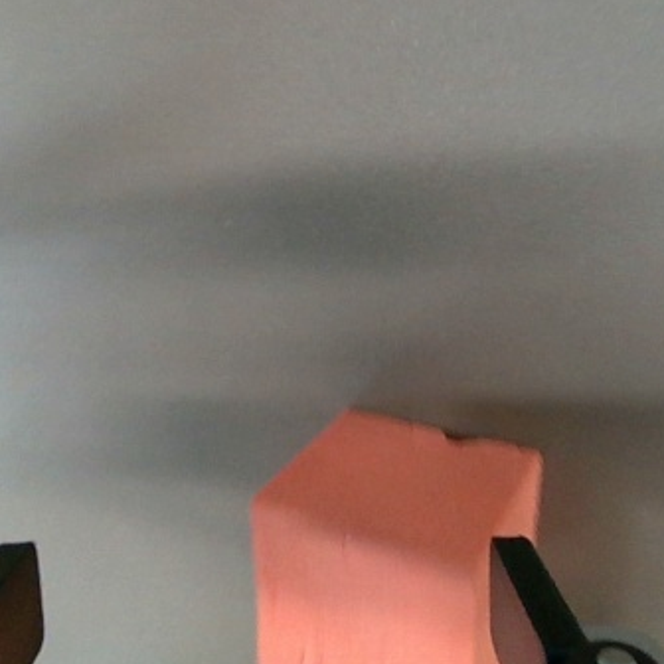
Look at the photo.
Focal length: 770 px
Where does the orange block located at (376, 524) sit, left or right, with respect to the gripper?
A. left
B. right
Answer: B. right
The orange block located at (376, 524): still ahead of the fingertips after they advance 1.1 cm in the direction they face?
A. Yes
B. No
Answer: A. Yes
